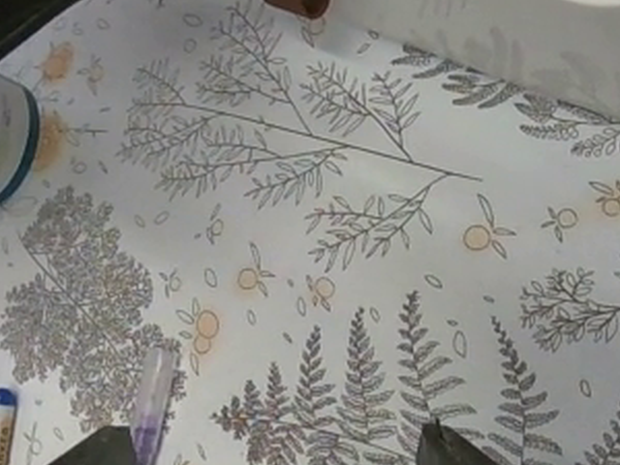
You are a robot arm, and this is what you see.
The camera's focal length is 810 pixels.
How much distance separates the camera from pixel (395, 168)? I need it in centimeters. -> 27.8 cm
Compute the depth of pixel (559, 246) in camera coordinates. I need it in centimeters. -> 24.1 cm
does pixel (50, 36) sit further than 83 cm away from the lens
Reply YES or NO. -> NO
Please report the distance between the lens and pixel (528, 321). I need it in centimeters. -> 24.0 cm
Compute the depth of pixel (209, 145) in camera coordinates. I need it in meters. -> 0.327 m
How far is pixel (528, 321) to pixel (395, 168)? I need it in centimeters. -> 7.0 cm
